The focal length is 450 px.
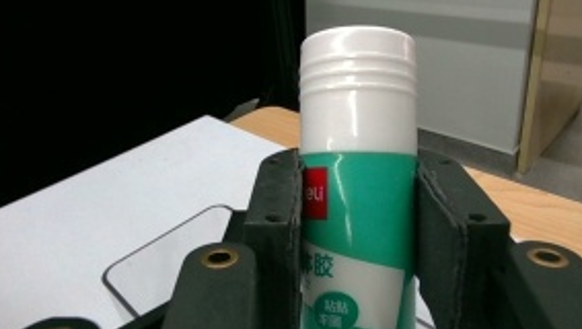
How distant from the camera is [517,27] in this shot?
120.3 cm

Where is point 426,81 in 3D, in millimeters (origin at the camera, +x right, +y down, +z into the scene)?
(461, -282, 1487)

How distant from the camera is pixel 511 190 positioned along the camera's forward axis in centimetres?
39.1

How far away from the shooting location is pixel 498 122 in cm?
138.0

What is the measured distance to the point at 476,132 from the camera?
57.19 inches

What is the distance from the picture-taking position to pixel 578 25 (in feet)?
3.693

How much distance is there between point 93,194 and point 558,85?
147.3 centimetres

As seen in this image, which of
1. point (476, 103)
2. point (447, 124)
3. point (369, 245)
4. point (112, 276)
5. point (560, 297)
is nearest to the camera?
point (560, 297)

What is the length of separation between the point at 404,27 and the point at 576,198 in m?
0.750

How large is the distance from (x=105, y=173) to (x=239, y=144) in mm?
139

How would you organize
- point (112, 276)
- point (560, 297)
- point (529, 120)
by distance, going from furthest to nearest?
point (529, 120) → point (112, 276) → point (560, 297)

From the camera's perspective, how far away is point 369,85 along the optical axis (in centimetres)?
7.9

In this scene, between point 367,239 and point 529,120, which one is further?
point 529,120

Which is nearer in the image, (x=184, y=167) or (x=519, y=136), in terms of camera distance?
(x=184, y=167)

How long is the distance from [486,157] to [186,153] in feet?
4.072

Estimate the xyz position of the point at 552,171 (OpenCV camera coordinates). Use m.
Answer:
(0.860, 0.024, 1.420)

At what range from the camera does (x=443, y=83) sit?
1446mm

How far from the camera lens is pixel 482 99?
137.9cm

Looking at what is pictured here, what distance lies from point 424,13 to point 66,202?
1241mm

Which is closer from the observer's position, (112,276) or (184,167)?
(112,276)

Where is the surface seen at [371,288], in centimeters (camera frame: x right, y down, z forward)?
(1.3, 2.1, 7.4)

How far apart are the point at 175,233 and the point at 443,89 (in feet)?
4.596

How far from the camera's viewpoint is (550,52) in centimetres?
121.0
